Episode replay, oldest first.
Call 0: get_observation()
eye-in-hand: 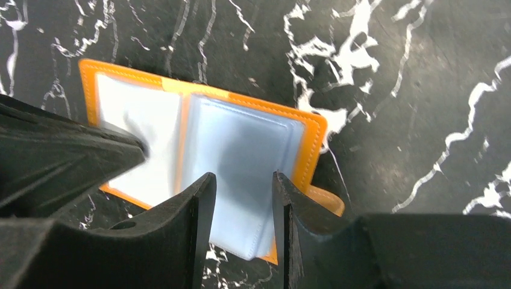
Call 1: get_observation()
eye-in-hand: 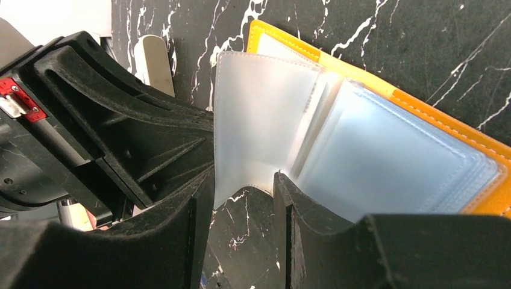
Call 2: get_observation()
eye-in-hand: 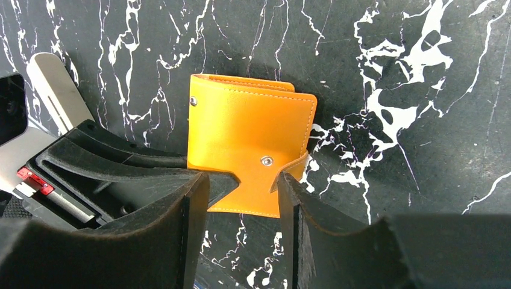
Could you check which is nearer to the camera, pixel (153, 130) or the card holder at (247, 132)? The card holder at (247, 132)
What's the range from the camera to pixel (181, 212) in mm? Approx. 90 mm
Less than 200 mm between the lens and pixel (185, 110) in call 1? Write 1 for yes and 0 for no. 1
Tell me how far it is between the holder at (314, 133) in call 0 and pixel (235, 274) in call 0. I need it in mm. Approx. 129 mm
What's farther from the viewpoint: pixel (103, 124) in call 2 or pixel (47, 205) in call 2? Pixel (103, 124) in call 2
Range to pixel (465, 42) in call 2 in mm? Approx. 122 mm
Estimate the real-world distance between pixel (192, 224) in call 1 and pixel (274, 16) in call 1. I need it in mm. Approx. 134 mm
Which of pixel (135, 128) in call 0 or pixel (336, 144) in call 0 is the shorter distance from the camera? Pixel (336, 144) in call 0
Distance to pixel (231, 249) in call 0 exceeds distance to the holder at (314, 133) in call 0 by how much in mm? Approx. 40 mm
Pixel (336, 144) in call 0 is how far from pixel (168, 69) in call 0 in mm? Approx. 111 mm
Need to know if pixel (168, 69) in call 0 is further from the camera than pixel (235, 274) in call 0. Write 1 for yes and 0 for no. 0
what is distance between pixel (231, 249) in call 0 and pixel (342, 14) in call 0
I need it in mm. Approx. 158 mm
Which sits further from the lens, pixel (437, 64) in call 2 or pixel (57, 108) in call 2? Pixel (57, 108) in call 2
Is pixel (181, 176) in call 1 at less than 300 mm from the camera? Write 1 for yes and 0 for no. 1
